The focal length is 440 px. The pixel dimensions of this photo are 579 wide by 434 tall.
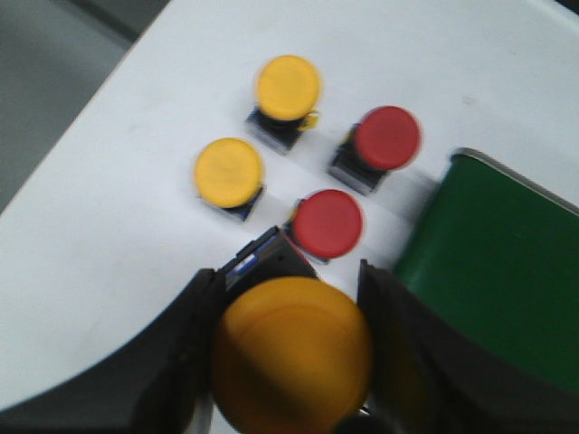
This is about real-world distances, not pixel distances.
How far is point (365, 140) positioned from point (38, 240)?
0.220 meters

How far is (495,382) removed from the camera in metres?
0.068

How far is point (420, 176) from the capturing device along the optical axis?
32.5cm

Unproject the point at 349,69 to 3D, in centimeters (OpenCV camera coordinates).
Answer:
(4.5, -9.7, 33.6)

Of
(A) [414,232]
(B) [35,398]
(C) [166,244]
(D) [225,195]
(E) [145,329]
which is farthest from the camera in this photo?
(C) [166,244]

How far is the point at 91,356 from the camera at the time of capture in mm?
284

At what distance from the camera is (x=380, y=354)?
10.3cm

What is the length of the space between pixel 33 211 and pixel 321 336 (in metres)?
0.263

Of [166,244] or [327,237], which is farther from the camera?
[166,244]

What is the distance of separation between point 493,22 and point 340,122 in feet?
0.500

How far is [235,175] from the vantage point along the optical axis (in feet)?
0.773

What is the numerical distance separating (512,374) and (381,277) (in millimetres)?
45

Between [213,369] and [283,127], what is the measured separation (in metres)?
0.197

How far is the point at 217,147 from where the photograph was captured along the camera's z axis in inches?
9.35

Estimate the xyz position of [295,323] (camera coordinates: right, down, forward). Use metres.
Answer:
(0.001, 0.029, 0.102)

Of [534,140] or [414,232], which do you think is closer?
[414,232]

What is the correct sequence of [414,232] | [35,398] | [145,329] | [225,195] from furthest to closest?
1. [414,232]
2. [225,195]
3. [145,329]
4. [35,398]

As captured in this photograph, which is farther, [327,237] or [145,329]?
[327,237]

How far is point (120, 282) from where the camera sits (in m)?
0.293

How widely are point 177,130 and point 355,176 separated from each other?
0.426 ft

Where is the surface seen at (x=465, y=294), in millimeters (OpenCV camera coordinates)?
(95, 53, 241)

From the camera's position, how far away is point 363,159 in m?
0.249

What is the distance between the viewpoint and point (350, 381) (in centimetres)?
10.1
